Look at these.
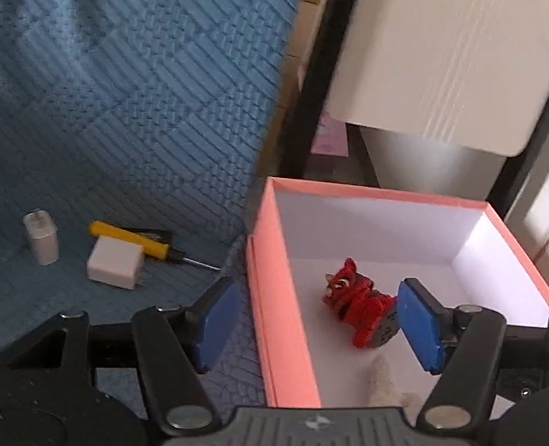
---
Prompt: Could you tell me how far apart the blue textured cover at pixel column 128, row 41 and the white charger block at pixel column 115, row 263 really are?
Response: Around 23.0 cm.

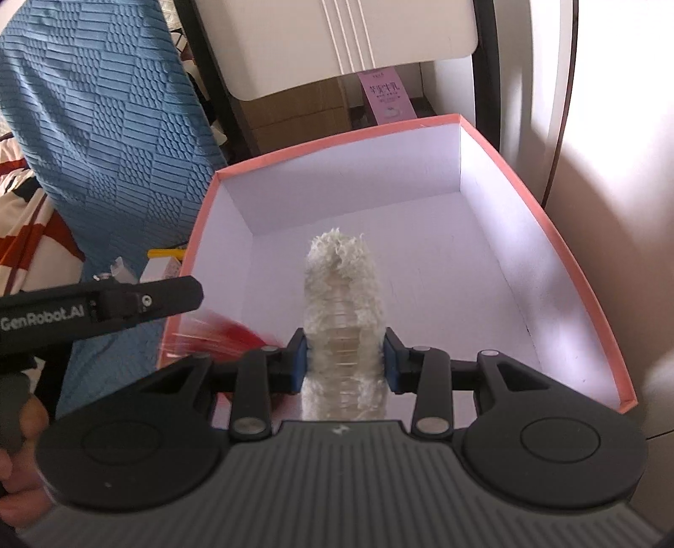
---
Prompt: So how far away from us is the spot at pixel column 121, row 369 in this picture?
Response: Around 35.2 cm.

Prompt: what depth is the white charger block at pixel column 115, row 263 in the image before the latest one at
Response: Around 45.7 cm.

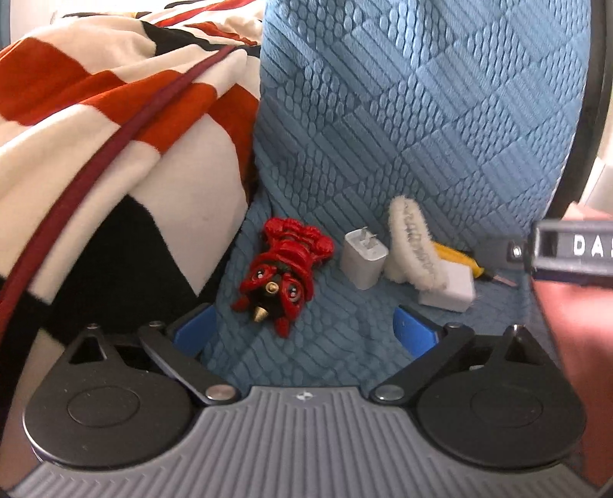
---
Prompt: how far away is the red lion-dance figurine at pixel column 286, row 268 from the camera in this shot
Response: Around 27.5 cm.

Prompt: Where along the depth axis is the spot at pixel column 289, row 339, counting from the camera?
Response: Around 26.7 cm.

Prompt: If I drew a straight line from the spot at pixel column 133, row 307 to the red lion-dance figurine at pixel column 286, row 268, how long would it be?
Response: Around 14.7 cm.

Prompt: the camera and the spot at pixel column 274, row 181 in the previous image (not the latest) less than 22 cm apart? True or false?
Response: False.

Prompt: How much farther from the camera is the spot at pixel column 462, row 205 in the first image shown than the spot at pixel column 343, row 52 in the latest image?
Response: 30.3 cm.

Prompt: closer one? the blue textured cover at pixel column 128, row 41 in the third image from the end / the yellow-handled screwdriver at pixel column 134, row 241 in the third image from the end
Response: The blue textured cover.

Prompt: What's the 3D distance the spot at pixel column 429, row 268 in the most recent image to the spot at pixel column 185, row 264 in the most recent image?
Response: Around 23.6 cm.

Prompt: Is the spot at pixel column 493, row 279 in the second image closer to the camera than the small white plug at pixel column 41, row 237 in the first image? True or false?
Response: True.

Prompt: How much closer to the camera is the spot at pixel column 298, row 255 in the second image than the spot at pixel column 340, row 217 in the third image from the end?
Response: 11.9 cm.

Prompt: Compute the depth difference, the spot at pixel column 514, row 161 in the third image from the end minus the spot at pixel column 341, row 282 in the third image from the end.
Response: Around 8.7 cm.

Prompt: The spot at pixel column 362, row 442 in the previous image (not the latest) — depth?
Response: Around 5.4 cm.

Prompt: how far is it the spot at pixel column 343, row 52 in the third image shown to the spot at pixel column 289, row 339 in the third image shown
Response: Around 29.6 cm.

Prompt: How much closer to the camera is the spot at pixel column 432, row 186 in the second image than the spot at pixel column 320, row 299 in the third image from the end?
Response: 9.0 cm.

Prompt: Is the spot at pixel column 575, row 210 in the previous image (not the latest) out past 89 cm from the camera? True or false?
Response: False.

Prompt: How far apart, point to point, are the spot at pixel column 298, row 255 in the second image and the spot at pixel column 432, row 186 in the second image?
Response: Around 20.8 cm.

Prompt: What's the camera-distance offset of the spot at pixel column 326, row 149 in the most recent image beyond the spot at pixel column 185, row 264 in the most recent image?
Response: Around 9.9 cm.

